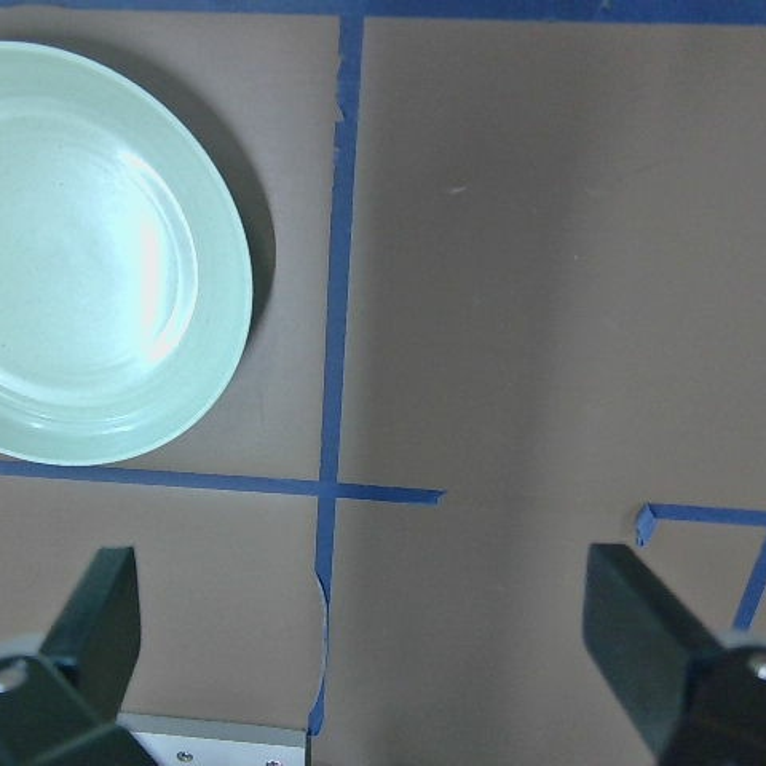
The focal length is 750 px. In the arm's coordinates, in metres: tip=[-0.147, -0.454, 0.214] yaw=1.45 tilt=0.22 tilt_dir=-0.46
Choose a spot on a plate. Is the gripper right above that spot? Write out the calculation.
Plate: pixel (40, 259)
Going straight down, the gripper lands at: (371, 283)
Gap right in the image ≈ -0.159 m
Gap up in the image ≈ 0.013 m
Image right, in the arm's axes = (cos(yaw), sin(yaw)) = (cos(1.45), sin(1.45)) = (0.121, 0.993)
Image up, in the arm's axes = (-sin(yaw), cos(yaw)) = (-0.993, 0.121)
Move = gap right * image right + gap up * image up = -0.159 * (0.121, 0.993) + 0.013 * (-0.993, 0.121) = (-0.032, -0.156) m
Target = tip + move = (-0.147, -0.454) + (-0.032, -0.156) = (-0.179, -0.610) m
Length of the move = sqrt((-0.032)^2 + (-0.156)^2) = 0.159 m
Lined up (within 0.02 m)? 0.159 >= 0.02, so no
